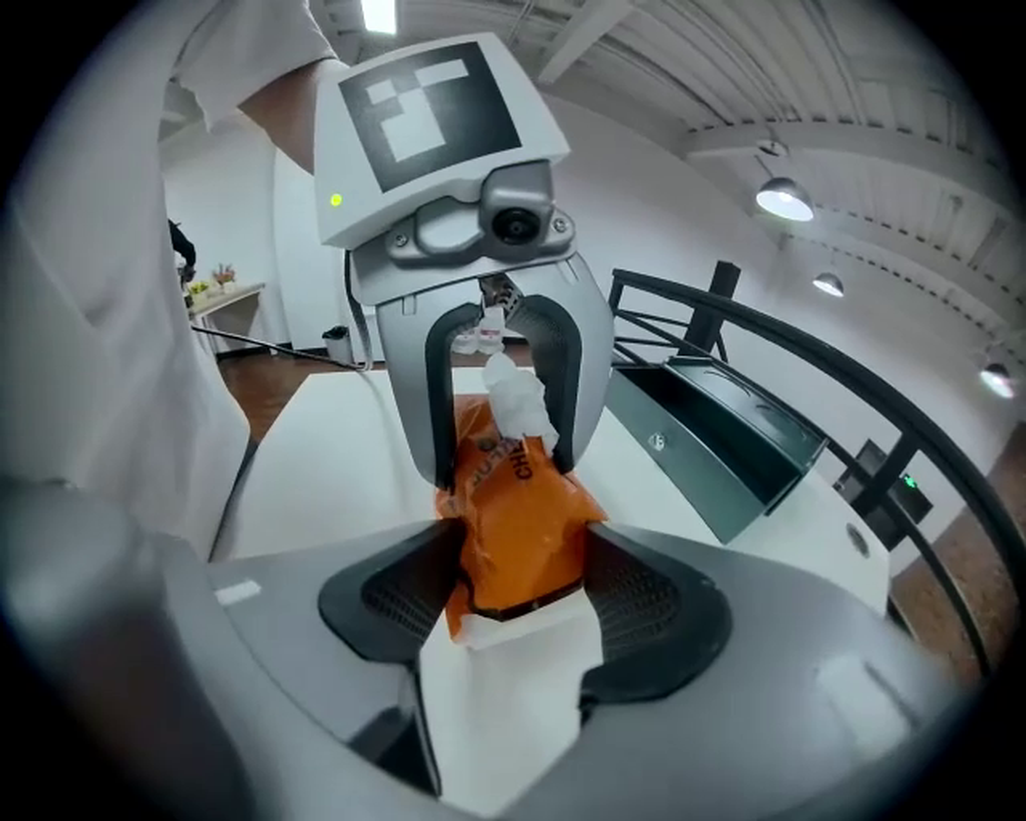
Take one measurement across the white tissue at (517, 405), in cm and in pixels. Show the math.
Real size ≈ 2.7 cm
Edge pixels: (491, 413), (542, 398)
Size in pixels = √((542 − 491)² + (413 − 398)²) = 53 px
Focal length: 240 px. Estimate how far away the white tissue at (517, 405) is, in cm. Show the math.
Depth = focal length × real size / size in pixels = 240 × 2.7 / 53 = 12.2 cm
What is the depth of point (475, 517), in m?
0.098
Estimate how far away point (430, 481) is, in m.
0.127
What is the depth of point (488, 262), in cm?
9.7
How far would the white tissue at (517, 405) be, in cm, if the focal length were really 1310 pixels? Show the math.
Depth = focal length × real size / size in pixels = 1310 × 2.7 / 53 = 66.7 cm
